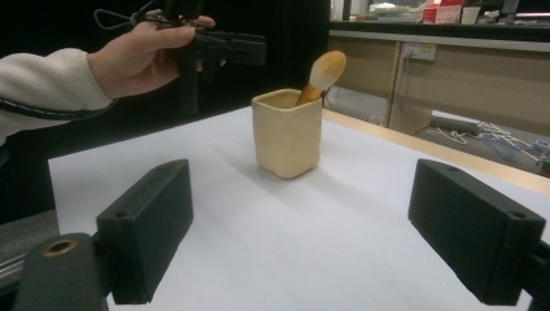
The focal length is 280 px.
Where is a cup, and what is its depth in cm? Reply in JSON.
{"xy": [286, 123], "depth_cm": 36.8}
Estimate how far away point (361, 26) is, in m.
1.247
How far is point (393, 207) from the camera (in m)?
0.353
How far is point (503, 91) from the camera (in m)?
1.317
